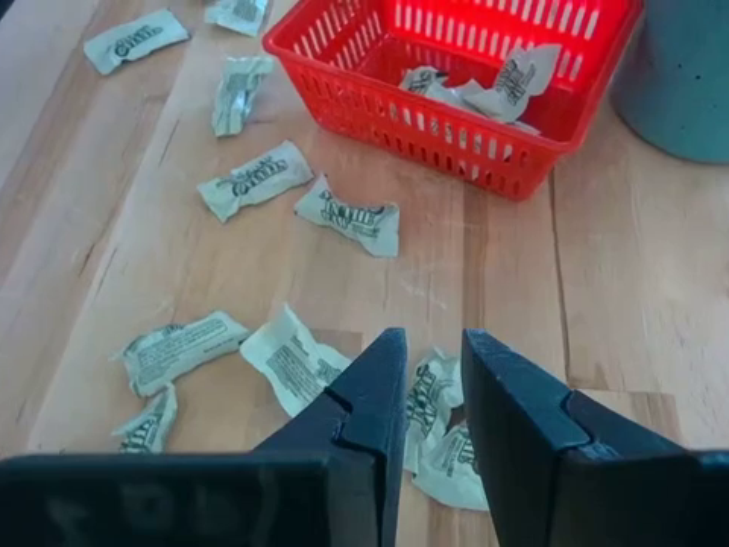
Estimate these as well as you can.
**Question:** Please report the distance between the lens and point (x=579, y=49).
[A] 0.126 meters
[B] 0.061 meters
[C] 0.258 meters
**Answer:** [C] 0.258 meters

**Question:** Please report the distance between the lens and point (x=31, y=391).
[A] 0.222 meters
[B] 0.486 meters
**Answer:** [A] 0.222 meters

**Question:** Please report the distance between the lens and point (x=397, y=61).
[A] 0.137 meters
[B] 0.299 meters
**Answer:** [B] 0.299 meters

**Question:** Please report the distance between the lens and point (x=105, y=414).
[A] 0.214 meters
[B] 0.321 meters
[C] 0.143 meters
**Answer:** [A] 0.214 meters

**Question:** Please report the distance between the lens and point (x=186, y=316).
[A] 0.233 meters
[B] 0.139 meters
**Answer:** [A] 0.233 meters

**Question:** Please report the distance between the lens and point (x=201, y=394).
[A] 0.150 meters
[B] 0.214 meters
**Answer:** [B] 0.214 meters

